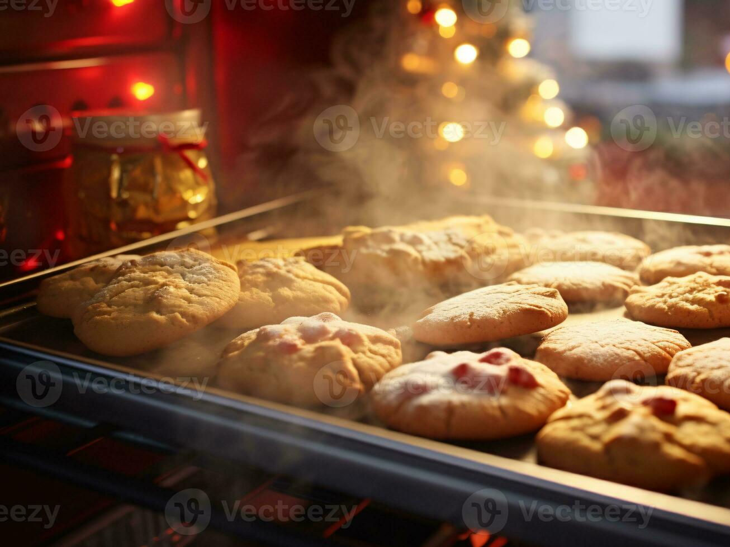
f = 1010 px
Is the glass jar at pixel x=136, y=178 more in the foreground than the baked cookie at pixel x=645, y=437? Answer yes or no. no
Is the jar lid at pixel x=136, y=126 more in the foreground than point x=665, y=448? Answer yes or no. no
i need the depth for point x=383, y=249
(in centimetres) 56.5 cm
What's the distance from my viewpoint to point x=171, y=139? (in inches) 23.3 in
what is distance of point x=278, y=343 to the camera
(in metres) 0.441 m
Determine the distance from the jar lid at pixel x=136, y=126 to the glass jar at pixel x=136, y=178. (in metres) 0.030 m
